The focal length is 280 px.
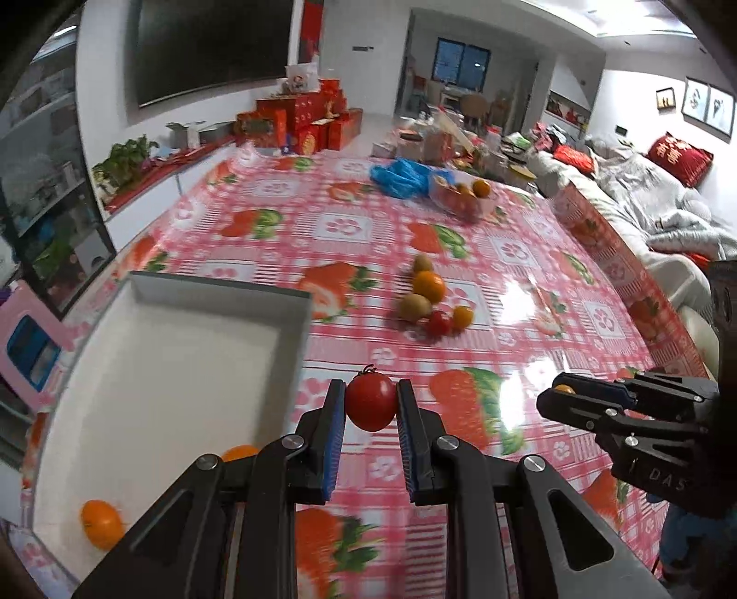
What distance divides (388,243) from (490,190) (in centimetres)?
24.1

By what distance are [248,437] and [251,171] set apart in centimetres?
51.0

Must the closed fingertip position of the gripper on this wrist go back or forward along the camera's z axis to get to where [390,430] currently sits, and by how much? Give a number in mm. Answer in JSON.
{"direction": "forward", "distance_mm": 66}

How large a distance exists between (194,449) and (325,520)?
0.343ft

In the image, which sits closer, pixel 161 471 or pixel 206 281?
pixel 161 471

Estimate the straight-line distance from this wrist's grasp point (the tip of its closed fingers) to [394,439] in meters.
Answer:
0.084

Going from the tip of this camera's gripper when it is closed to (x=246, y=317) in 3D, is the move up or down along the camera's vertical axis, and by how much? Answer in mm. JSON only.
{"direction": "up", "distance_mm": 32}

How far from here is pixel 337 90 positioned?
2.146 m

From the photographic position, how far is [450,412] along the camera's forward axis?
0.690 feet

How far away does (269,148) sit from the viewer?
5.557 ft

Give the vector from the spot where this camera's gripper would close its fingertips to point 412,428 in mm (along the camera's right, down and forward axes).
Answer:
(14, 2, -45)

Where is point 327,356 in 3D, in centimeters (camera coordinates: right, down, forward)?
(-3.6, 3.5, 23.4)

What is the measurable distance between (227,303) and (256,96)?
2.875 meters

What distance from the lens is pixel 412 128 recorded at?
3.917ft

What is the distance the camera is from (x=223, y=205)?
0.385 meters

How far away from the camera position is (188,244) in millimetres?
311

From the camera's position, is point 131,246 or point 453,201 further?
point 453,201

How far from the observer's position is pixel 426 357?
24.5 centimetres

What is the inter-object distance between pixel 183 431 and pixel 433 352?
0.719 ft

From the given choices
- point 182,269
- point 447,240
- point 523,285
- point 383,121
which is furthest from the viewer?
point 383,121

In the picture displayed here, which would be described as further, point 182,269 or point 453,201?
point 453,201

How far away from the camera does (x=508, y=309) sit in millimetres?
299

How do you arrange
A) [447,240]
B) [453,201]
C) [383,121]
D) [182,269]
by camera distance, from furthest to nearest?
1. [383,121]
2. [453,201]
3. [447,240]
4. [182,269]

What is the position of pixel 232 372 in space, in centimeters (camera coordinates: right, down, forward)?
(-11.1, 4.6, 20.7)

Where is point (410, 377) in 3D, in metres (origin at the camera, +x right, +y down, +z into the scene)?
(0.033, 0.051, 0.229)

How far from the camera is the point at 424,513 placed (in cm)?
15.5
